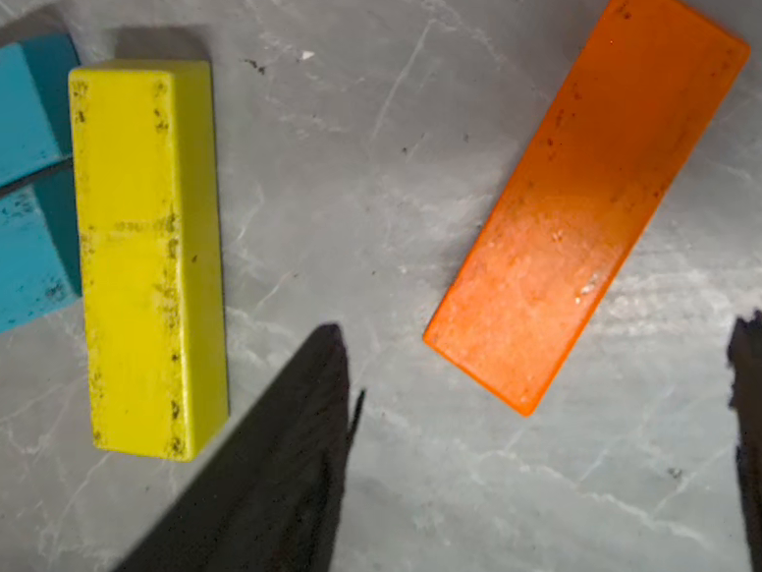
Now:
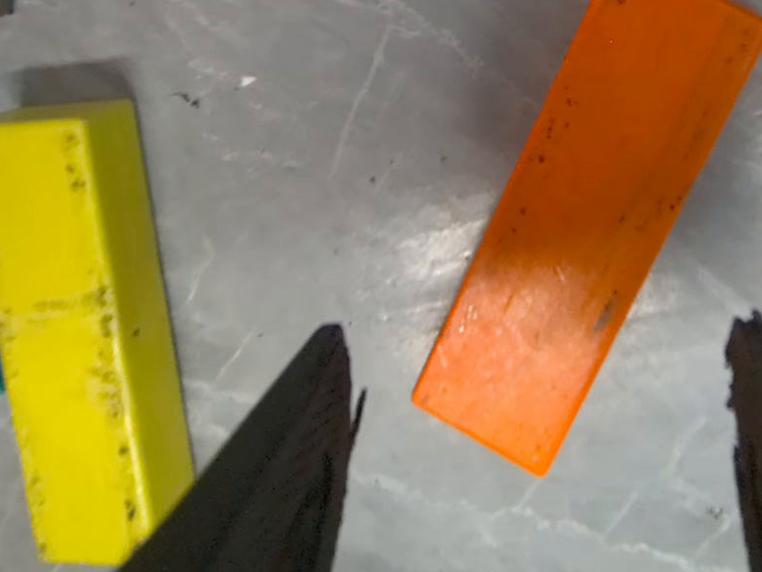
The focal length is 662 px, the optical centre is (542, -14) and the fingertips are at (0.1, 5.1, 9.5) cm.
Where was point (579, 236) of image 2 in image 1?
[575, 211]
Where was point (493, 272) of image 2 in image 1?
[501, 235]
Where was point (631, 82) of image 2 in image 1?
[630, 85]
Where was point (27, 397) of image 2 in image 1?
[99, 303]
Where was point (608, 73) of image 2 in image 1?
[610, 75]
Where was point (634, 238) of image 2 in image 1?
[622, 218]
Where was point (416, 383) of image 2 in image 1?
[428, 326]
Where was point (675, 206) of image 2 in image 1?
[658, 194]
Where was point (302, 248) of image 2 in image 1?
[339, 203]
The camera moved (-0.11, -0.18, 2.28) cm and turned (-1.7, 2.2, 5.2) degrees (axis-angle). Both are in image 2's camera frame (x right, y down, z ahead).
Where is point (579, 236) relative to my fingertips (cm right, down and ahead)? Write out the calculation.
Same point in image 1: (575, 211)
Lens distortion: small
With the camera's turn undone = (575, 211) rotated by (1.7, -2.2, -5.2) degrees = (569, 186)
Shift in y = 186 - 236 = -50 px
Pixels from centre = 186 - (-14) = 200 px
Depth = (focal length * move down - pixels from centre * move ahead) / shift = (662 * (-0.18) - 200 * 2.28) / (-50) = (-119.16 - 456) / (-50) = -575.16 / (-50) = 11.5 cm
Right of the camera: about 0.6 cm
Down from the camera: about 4.1 cm
From the fingertips = (right, down, depth) - fingertips = (0.6, 4.1, 11.5) - (0.1, 5.1, 9.5) = (0.5, -1.0, 2.0) cm
Between the fingers? no
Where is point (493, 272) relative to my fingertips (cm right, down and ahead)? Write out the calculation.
Same point in image 1: (501, 235)
Lens distortion: small
With the camera's turn undone = (501, 235) rotated by (1.7, -2.2, -5.2) degrees = (498, 217)
Shift in y = 217 - 272 = -55 px
Pixels from centre = 217 - (-14) = 231 px
Depth = (focal length * move down - pixels from centre * move ahead) / shift = (662 * (-0.18) - 231 * 2.28) / (-55) = (-119.16 - 526.68) / (-55) = -645.84 / (-55) = 11.7 cm
Right of the camera: about -0.9 cm
Down from the camera: about 4.7 cm
From the fingertips = (right, down, depth) - fingertips = (-0.9, 4.7, 11.7) - (0.1, 5.1, 9.5) = (-1.0, -0.4, 2.2) cm
Between the fingers? no
